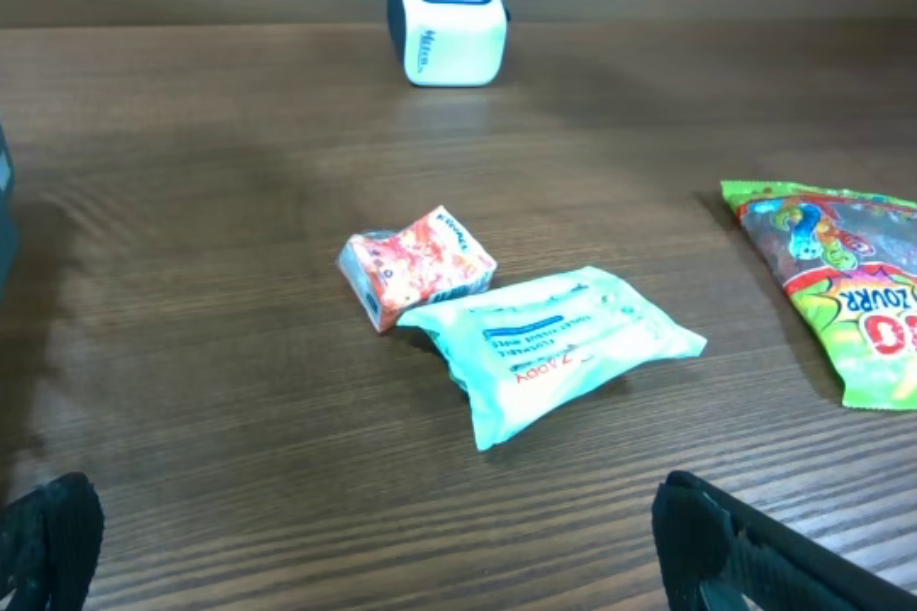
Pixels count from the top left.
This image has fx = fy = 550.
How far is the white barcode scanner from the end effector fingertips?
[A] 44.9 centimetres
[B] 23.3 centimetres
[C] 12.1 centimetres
[A] 44.9 centimetres
